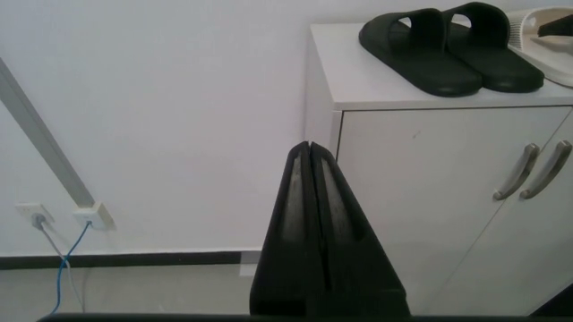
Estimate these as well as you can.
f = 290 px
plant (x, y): not in view
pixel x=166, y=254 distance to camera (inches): 33
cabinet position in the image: x=421, y=170
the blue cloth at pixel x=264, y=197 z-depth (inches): not in frame
